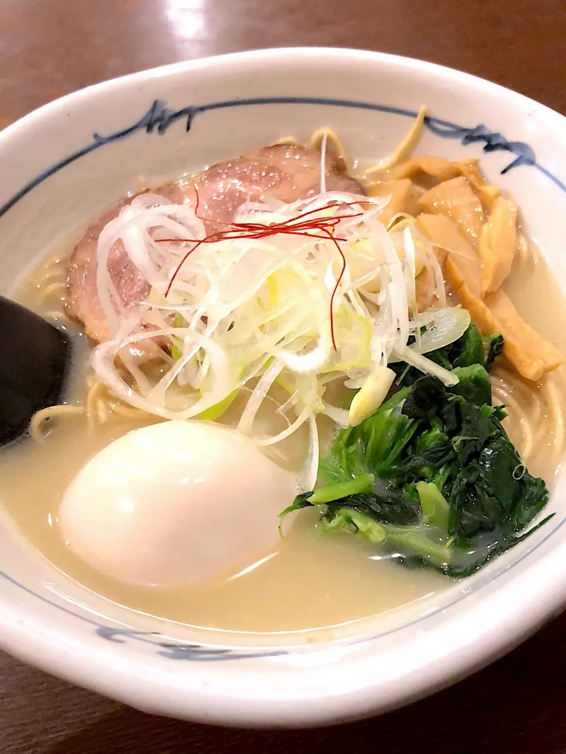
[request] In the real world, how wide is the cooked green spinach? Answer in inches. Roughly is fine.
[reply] ~2 inches
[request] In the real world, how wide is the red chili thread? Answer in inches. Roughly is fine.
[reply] ~2 inches
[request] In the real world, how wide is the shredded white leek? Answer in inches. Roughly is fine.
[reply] ~3 inches
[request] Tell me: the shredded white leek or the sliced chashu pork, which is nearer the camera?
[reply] the shredded white leek
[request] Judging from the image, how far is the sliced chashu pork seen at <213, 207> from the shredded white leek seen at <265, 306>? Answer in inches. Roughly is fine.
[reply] ~2 inches
